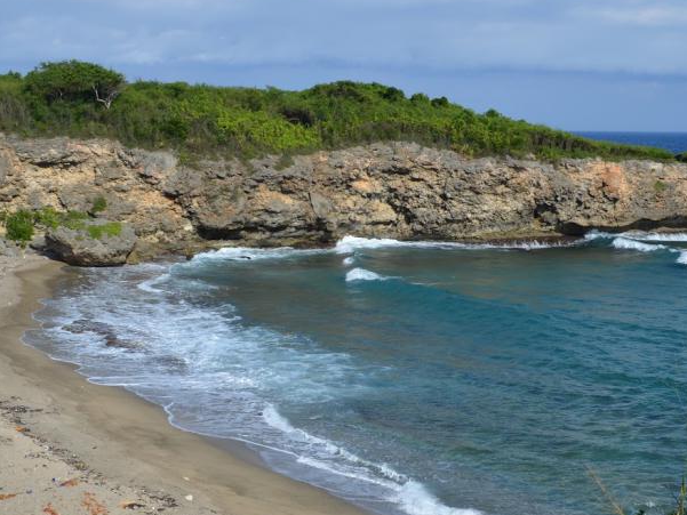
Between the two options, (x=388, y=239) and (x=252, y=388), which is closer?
(x=252, y=388)

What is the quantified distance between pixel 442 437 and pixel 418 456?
112 centimetres

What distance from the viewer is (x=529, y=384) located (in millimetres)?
22616

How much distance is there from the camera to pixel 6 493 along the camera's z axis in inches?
567

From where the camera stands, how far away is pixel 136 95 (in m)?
47.3

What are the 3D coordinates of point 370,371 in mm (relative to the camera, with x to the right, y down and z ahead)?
(744, 3152, 23986)

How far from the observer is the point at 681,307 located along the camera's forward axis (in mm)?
32326

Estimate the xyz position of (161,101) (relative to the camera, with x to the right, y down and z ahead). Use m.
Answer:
(-9.84, -8.42, 47.73)

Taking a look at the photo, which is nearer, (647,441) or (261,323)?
(647,441)

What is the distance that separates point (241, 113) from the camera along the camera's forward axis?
48.1 m

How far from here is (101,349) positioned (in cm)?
2543

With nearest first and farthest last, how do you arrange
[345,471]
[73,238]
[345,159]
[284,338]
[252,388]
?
1. [345,471]
2. [252,388]
3. [284,338]
4. [73,238]
5. [345,159]

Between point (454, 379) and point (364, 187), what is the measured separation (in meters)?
24.6

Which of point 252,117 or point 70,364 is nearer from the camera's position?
point 70,364

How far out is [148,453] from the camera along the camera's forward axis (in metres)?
17.4

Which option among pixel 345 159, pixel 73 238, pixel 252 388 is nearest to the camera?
pixel 252 388

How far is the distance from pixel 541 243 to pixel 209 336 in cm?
2566

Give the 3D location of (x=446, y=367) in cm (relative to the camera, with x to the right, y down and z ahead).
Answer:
(286, 307, 2438)

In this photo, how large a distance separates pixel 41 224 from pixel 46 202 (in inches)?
45.6

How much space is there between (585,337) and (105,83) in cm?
2994

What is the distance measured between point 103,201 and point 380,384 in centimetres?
2349

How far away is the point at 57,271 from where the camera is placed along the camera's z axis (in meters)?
36.7

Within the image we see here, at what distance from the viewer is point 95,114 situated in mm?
44316
